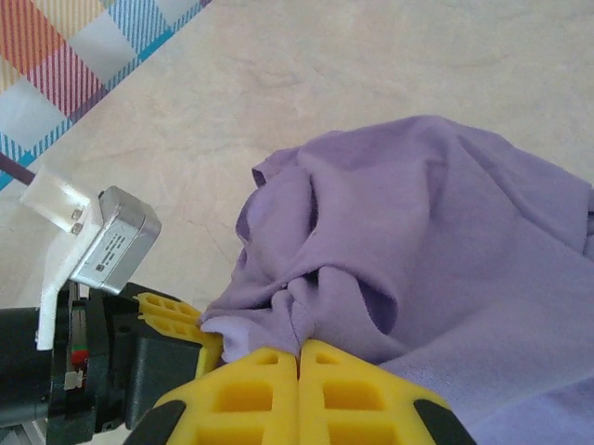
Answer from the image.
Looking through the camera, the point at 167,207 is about 43 centimeters away.
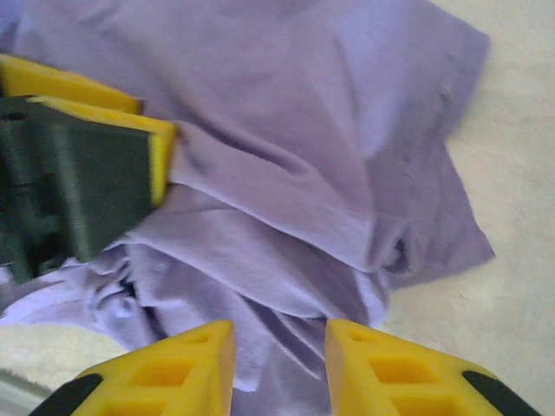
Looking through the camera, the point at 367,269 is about 14 centimeters away.
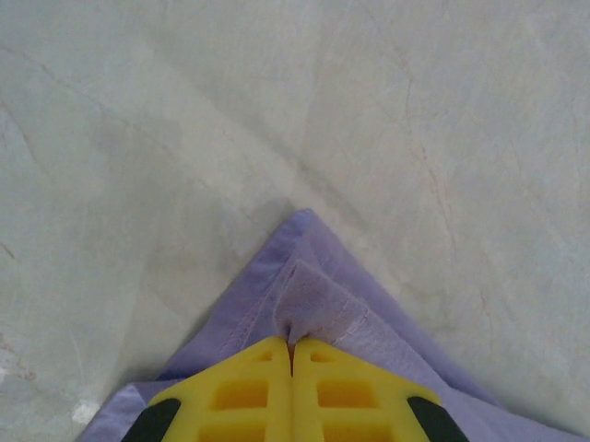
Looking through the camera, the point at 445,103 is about 19 centimeters away.
